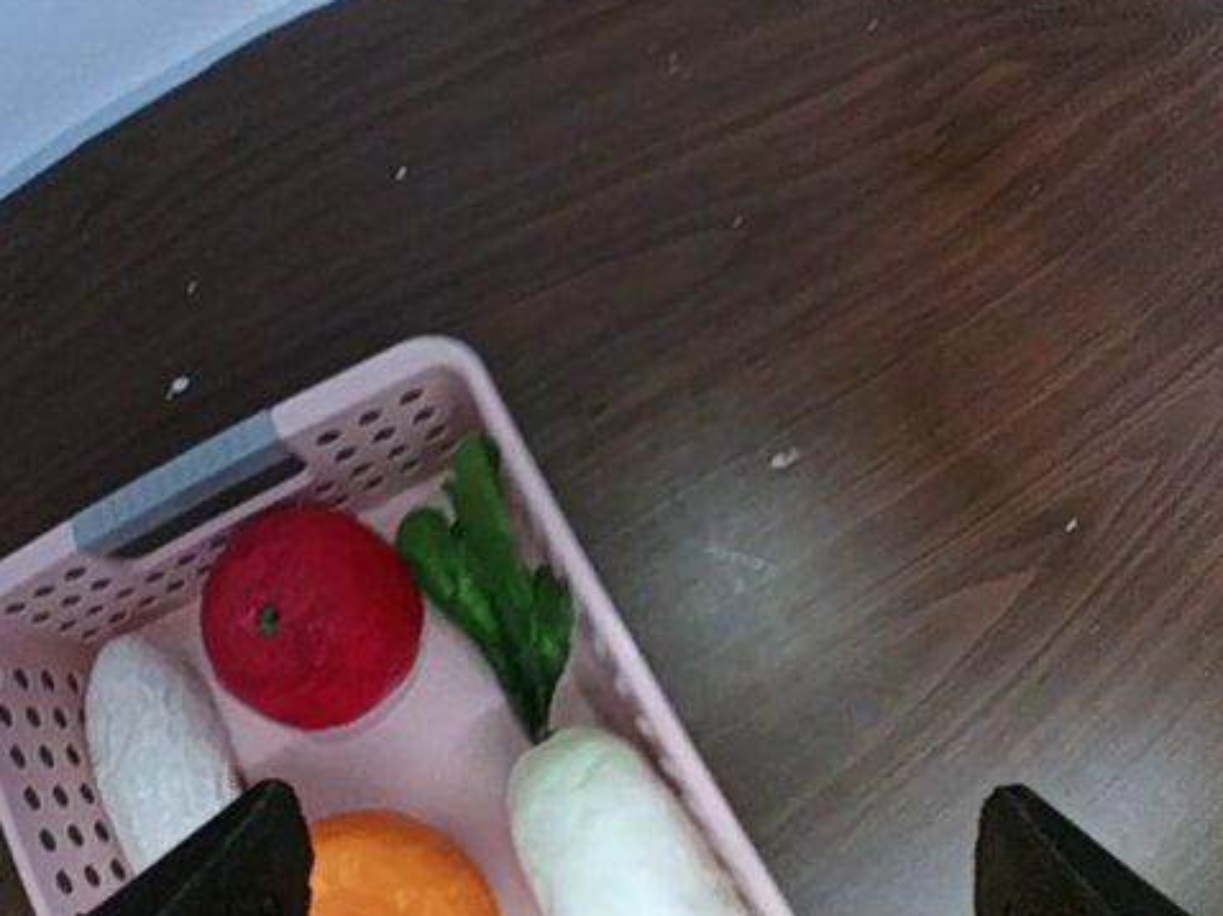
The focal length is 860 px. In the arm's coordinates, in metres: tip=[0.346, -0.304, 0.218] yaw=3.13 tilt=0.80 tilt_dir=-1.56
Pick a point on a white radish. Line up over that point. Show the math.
White radish: pixel (165, 773)
Where the gripper would land: (649, 769)
Gap right in the picture ≈ -0.160 m
Gap up in the picture ≈ -0.015 m
Picture right, in the arm's axes = (cos(yaw), sin(yaw)) = (cos(3.13), sin(3.13)) = (-1.000, 0.012)
Picture up, in the arm's axes = (-sin(yaw), cos(yaw)) = (-0.012, -1.000)
Move = gap right × picture right + gap up × picture up = -0.160 × (-1.000, 0.012) + (-0.015) × (-0.012, -1.000) = (0.160, 0.013) m
Target = tip + move = (0.346, -0.304) + (0.160, 0.013) = (0.506, -0.291) m
Length of the move = √(0.160² + 0.013²) = 0.161 m
Lined up already (within 0.02 m)? 0.161 ≥ 0.02, so no
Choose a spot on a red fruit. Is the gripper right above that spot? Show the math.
Red fruit: pixel (313, 607)
Where the gripper would land: (649, 769)
Gap right in the picture ≈ -0.101 m
Gap up in the picture ≈ 0.044 m
Picture right, in the arm's axes = (cos(yaw), sin(yaw)) = (cos(3.13), sin(3.13)) = (-1.000, 0.012)
Picture up, in the arm's axes = (-sin(yaw), cos(yaw)) = (-0.012, -1.000)
Move = gap right × picture right + gap up × picture up = -0.101 × (-1.000, 0.012) + 0.044 × (-0.012, -1.000) = (0.100, -0.045) m
Target = tip + move = (0.346, -0.304) + (0.100, -0.045) = (0.446, -0.349) m
Length of the move = √(0.100² + (-0.045)²) = 0.110 m
Lined up (within 0.02 m)? 0.110 ≥ 0.02, so no
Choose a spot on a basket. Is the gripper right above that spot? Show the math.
Basket: pixel (364, 441)
Where the gripper would land: (649, 769)
Gap right in the picture ≈ -0.093 m
Gap up in the picture ≈ 0.100 m
Picture right, in the arm's axes = (cos(yaw), sin(yaw)) = (cos(3.13), sin(3.13)) = (-1.000, 0.012)
Picture up, in the arm's axes = (-sin(yaw), cos(yaw)) = (-0.012, -1.000)
Move = gap right × picture right + gap up × picture up = -0.093 × (-1.000, 0.012) + 0.100 × (-0.012, -1.000) = (0.092, -0.101) m
Target = tip + move = (0.346, -0.304) + (0.092, -0.101) = (0.438, -0.405) m
Length of the move = √(0.092² + (-0.101)²) = 0.137 m
Lined up (within 0.02 m)? 0.137 ≥ 0.02, so no
